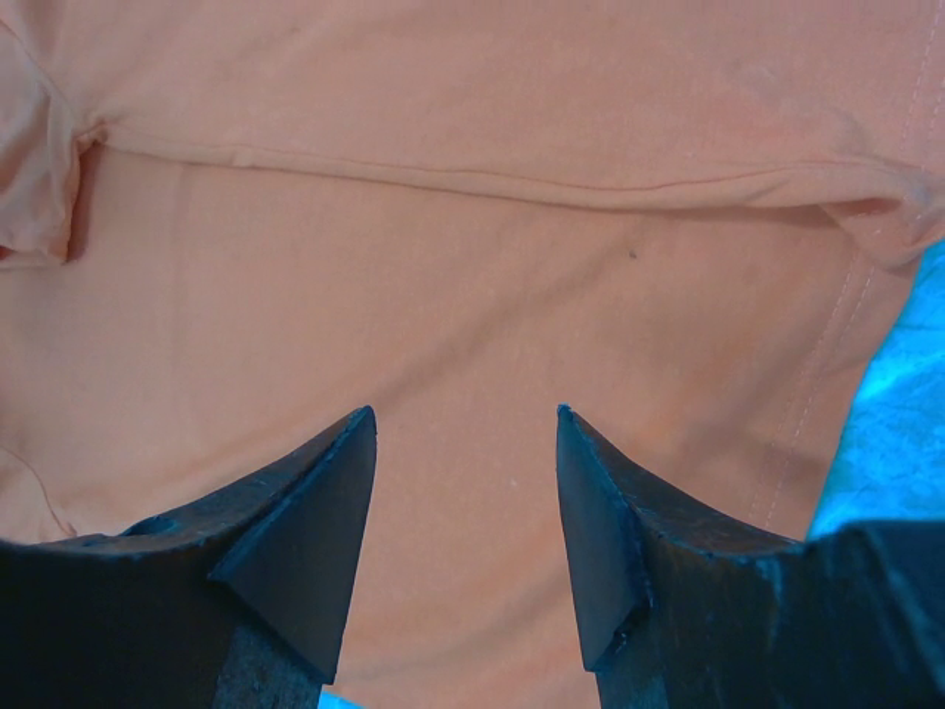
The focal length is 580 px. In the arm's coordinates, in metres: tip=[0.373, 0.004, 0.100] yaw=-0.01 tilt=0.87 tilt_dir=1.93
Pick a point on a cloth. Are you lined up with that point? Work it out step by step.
Cloth: at (647, 214)
Where the gripper would land, going straight down: (560, 381)
Gap right in the image ≈ 0.032 m
Gap up in the image ≈ 0.063 m
Image right, in the arm's axes = (cos(yaw), sin(yaw)) = (cos(-0.01), sin(-0.01)) = (1.000, -0.010)
Image up, in the arm's axes = (-sin(yaw), cos(yaw)) = (0.010, 1.000)
Move = gap right × image right + gap up × image up = 0.032 × (1.000, -0.010) + 0.063 × (0.010, 1.000) = (0.033, 0.063) m
Goal = tip + move = (0.373, 0.004) + (0.033, 0.063) = (0.406, 0.067) m
Distance to move = √(0.033² + 0.063²) = 0.071 m
Lined up (within 0.02 m)? 0.071 ≥ 0.02, so no
